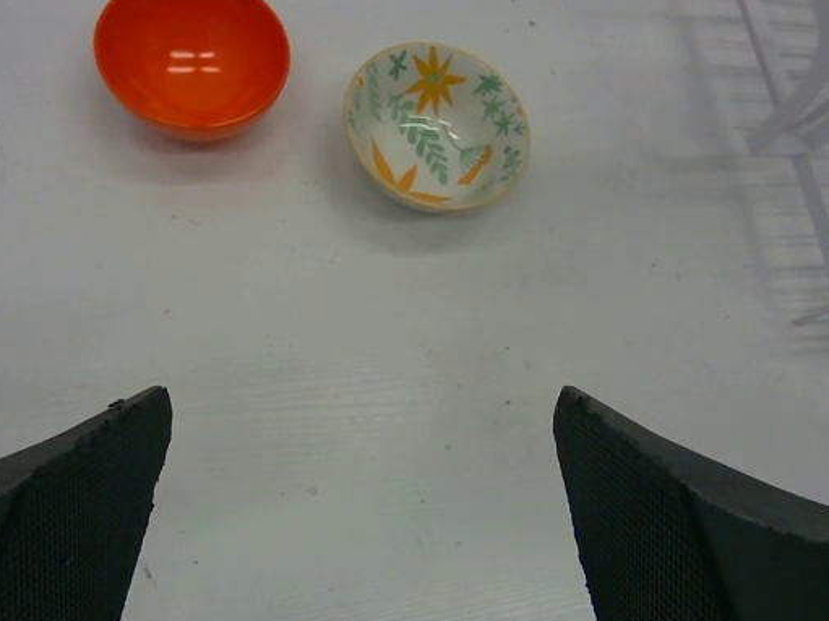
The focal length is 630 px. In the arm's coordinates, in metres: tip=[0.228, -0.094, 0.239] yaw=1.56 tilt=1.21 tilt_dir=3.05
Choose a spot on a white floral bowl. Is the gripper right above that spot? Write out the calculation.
White floral bowl: pixel (435, 122)
Going straight down, the gripper lands at: (290, 508)
Error right in the image ≈ 0.087 m
Error up in the image ≈ 0.262 m
Image right, in the arm's axes = (cos(yaw), sin(yaw)) = (cos(1.56), sin(1.56)) = (0.011, 1.000)
Image up, in the arm's axes = (-sin(yaw), cos(yaw)) = (-1.000, 0.011)
Move = error right × image right + error up × image up = 0.087 × (0.011, 1.000) + 0.262 × (-1.000, 0.011) = (-0.261, 0.090) m
Goal = tip + move = (0.228, -0.094) + (-0.261, 0.090) = (-0.033, -0.004) m
Distance to move = √((-0.261)² + 0.090²) = 0.276 m
Lined up (within 0.02 m)? 0.276 ≥ 0.02, so no
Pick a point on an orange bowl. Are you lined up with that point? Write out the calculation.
Orange bowl: pixel (190, 46)
Going straight down, the gripper lands at: (290, 508)
Error right in the image ≈ -0.081 m
Error up in the image ≈ 0.280 m
Image right, in the arm's axes = (cos(yaw), sin(yaw)) = (cos(1.56), sin(1.56)) = (0.011, 1.000)
Image up, in the arm's axes = (-sin(yaw), cos(yaw)) = (-1.000, 0.011)
Move = error right × image right + error up × image up = -0.081 × (0.011, 1.000) + 0.280 × (-1.000, 0.011) = (-0.281, -0.078) m
Goal = tip + move = (0.228, -0.094) + (-0.281, -0.078) = (-0.053, -0.172) m
Distance to move = √((-0.281)² + (-0.078)²) = 0.292 m
Lined up (within 0.02 m)? 0.292 ≥ 0.02, so no
